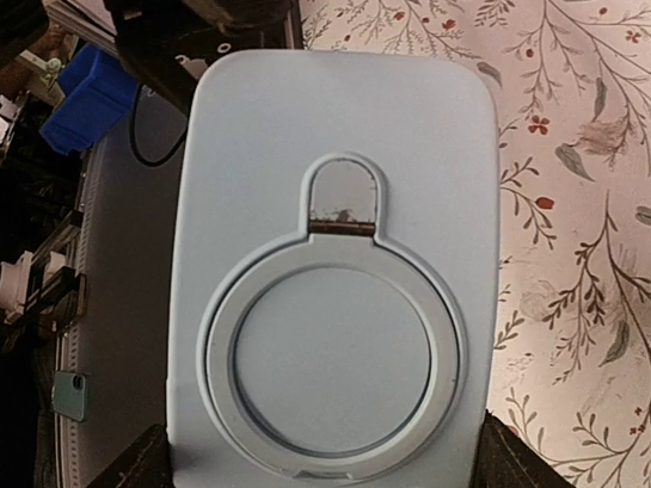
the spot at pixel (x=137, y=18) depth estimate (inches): 5
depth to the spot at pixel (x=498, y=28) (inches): 10
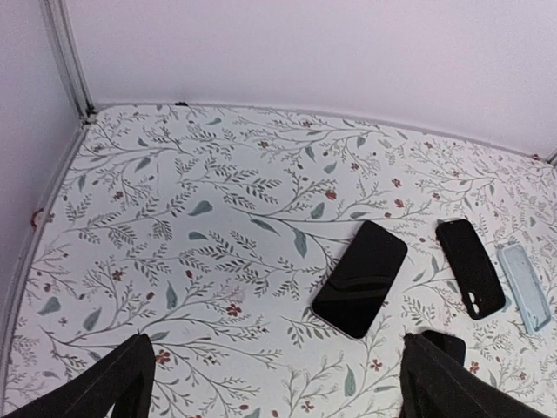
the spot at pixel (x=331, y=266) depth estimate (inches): 13
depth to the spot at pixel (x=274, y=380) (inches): 10
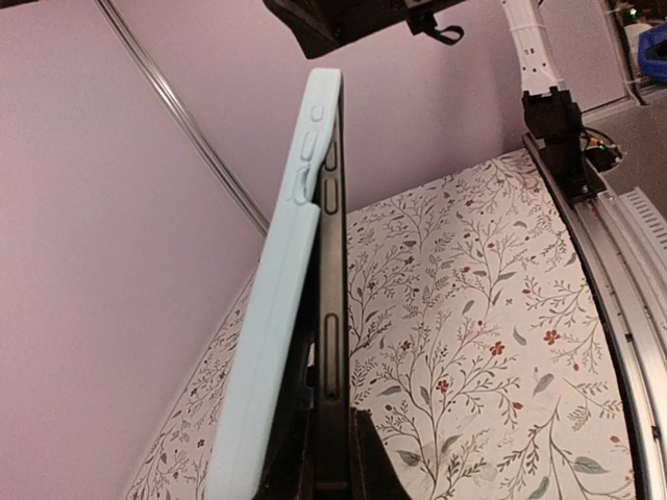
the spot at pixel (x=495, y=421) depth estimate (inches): 11
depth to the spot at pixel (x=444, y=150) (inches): 30
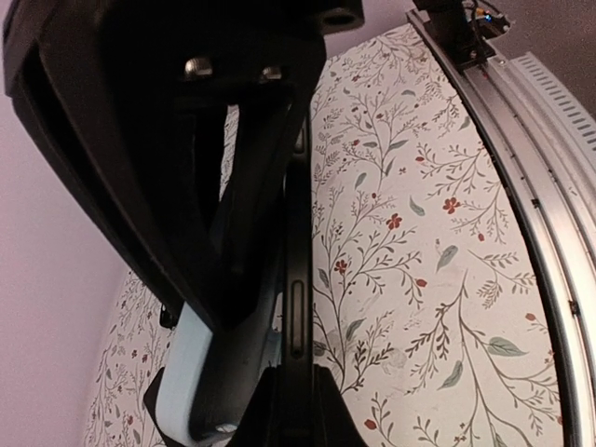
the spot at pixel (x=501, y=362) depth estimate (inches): 7
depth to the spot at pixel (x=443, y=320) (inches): 9
